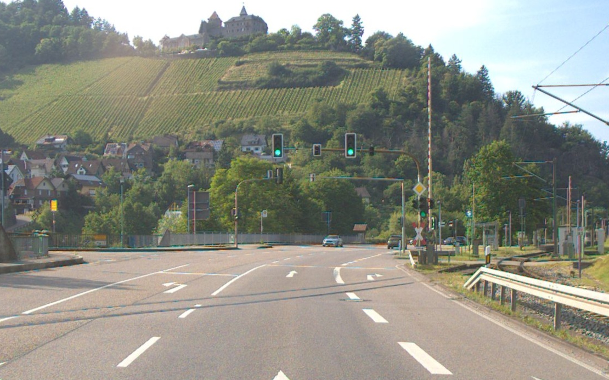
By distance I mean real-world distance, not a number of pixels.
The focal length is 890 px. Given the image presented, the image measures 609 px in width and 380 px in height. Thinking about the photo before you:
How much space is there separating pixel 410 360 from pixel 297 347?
1.69m

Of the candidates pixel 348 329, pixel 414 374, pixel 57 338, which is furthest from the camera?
pixel 348 329

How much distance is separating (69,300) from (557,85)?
858 inches

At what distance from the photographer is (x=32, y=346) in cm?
1182

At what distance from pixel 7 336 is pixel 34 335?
0.39 m

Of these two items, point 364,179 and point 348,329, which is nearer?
point 348,329

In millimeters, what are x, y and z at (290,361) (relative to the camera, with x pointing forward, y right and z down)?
(10962, -173, 2031)

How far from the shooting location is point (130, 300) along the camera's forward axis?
20470mm

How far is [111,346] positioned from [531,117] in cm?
2583

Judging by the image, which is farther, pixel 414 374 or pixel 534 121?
pixel 534 121

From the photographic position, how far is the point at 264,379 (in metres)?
9.49

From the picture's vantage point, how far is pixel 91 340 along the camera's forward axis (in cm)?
1253

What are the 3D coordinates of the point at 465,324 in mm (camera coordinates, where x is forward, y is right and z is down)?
(16371, 2984, 2384)

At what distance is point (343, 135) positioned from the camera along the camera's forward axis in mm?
49529

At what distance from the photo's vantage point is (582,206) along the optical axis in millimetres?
66633

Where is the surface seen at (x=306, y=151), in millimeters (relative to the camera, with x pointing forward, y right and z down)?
(50166, 106, -2092)

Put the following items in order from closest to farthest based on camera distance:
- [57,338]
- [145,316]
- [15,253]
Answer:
[57,338] → [145,316] → [15,253]

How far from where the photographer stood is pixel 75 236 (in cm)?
5971

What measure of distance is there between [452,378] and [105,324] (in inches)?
274

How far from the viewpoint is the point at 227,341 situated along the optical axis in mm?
12886

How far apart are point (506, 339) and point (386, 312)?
497 cm

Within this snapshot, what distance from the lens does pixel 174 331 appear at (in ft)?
46.0

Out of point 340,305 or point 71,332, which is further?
point 340,305
